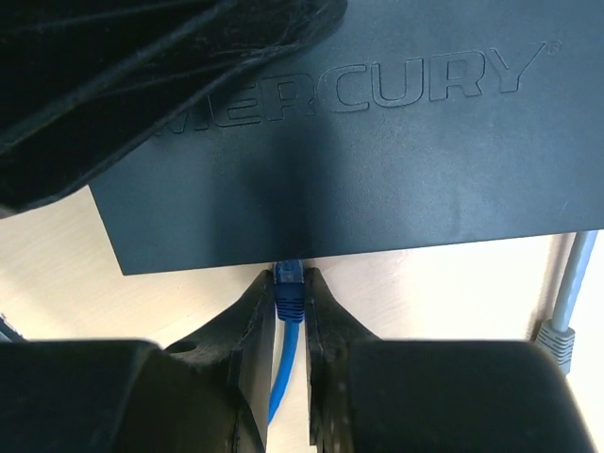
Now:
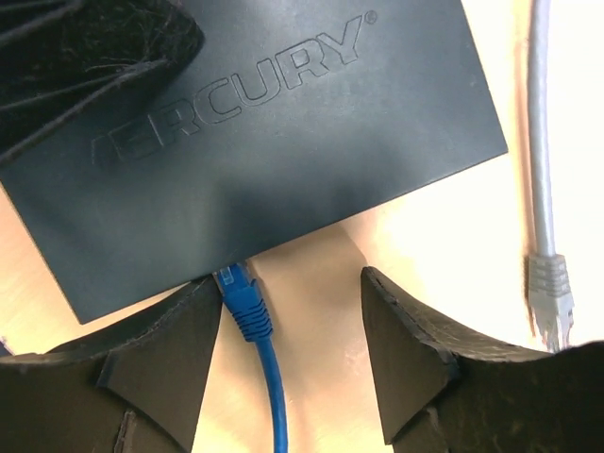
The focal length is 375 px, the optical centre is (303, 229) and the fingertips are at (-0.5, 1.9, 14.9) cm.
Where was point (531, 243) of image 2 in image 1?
[548, 314]
